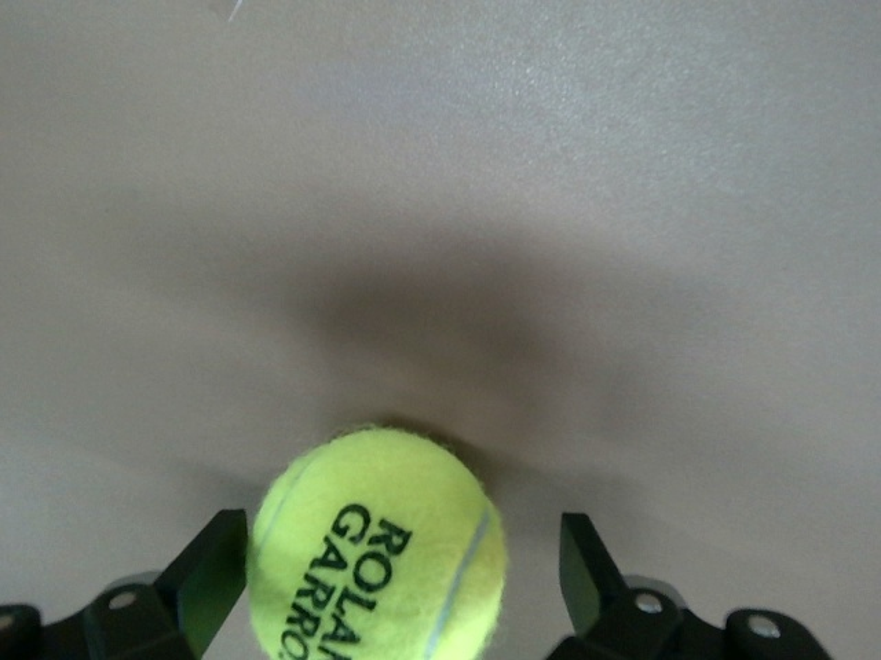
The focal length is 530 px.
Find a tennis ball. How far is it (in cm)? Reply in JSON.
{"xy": [377, 557], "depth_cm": 12.2}
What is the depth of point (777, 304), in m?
0.144
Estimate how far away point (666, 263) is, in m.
0.144
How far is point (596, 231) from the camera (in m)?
0.144
